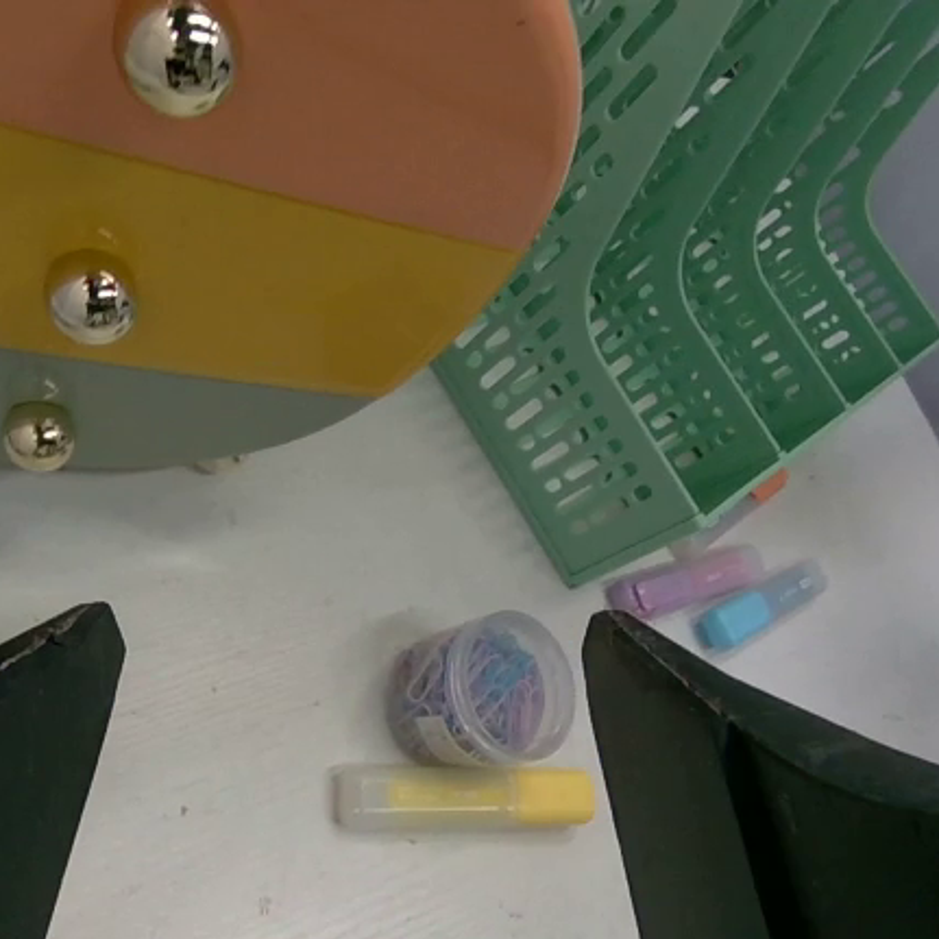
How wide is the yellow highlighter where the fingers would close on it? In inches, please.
0.9 inches
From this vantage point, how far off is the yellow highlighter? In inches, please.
13.7 inches
